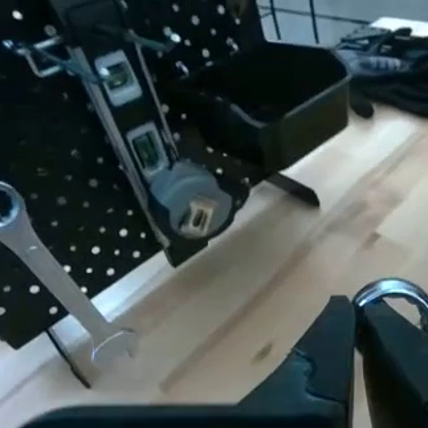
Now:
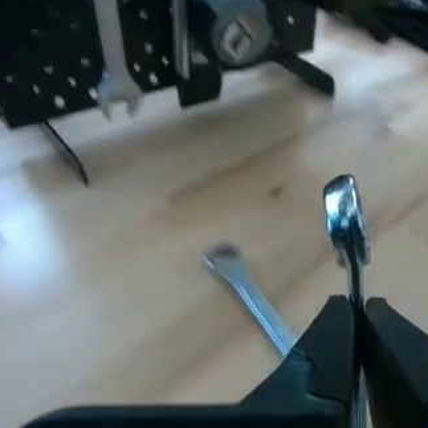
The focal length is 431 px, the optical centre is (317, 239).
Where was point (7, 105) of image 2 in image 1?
[4, 332]
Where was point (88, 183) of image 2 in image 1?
[89, 385]
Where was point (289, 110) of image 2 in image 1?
[276, 238]
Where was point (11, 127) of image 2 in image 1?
[15, 348]
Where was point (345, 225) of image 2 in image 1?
moved
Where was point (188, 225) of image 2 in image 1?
hidden
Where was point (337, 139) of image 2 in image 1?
[325, 264]
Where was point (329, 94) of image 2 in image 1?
[314, 206]
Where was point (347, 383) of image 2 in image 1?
on the gripper
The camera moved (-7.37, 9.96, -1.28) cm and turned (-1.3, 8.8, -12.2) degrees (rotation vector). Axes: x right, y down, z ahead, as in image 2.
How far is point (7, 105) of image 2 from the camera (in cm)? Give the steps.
In image 1: (4, 332)
Lens distortion: too large to triangulate
Depth by eye ≈ 29.6 cm
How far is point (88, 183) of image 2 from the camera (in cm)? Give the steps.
In image 1: (89, 385)
Lens distortion: small
Corrected for the turn = (89, 385) rotated by (1.3, -8.8, 12.2) degrees = (-30, 325)
Parallax in y = 325 − 183 = 142 px
Pixels from centre = 325 − 239 = 86 px
Depth = (focal length × move down − pixels from centre × move ahead) / parallax = (431 × 9.96 − 86 × (-1.28)) / 142 = (4292.76 − (-110.08)) / 142 = 4402.84 / 142 = 31.0 cm
